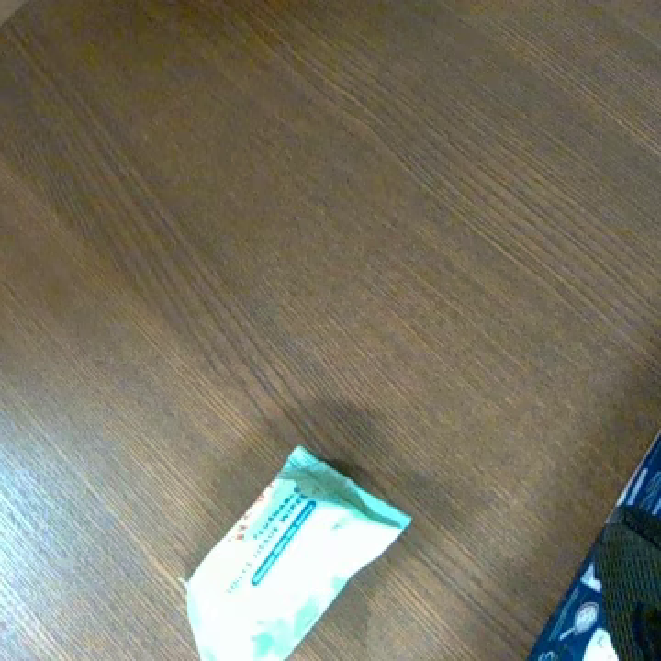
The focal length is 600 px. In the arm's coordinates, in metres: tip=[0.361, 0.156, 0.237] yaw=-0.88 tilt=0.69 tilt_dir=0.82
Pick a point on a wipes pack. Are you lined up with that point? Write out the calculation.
Wipes pack: at (314, 529)
Where the gripper would land, going straight down: (352, 493)
Offset right in the picture ≈ -0.018 m
Offset up in the picture ≈ -0.017 m
Picture right, in the arm's axes = (cos(yaw), sin(yaw)) = (cos(-0.88), sin(-0.88)) = (0.637, -0.771)
Picture up, in the arm's axes = (-sin(yaw), cos(yaw)) = (0.771, 0.637)
Move = offset right × picture right + offset up × picture up = -0.018 × (0.637, -0.771) + (-0.017) × (0.771, 0.637) = (-0.025, 0.003) m
New position = tip + move = (0.361, 0.156) + (-0.025, 0.003) = (0.336, 0.159) m
Distance to move = √((-0.025)² + 0.003²) = 0.025 m
Lined up (within 0.02 m)? 0.025 ≥ 0.02, so no
